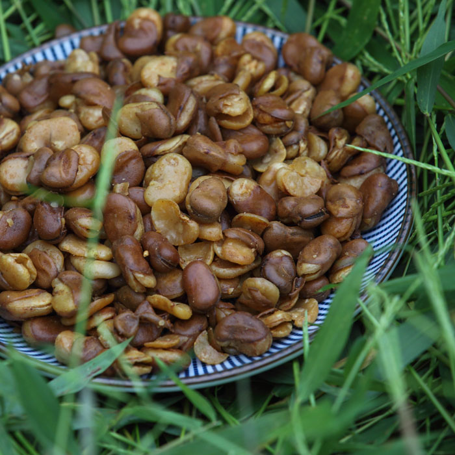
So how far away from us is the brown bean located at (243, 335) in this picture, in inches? 10.5 in.
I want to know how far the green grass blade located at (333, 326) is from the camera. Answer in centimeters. 24.3 cm.
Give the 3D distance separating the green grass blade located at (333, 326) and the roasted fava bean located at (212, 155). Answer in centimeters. 8.6 cm.
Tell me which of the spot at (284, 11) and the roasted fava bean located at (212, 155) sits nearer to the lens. The roasted fava bean located at (212, 155).
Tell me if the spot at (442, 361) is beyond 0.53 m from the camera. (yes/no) No.
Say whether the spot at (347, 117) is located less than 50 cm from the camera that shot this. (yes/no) Yes.
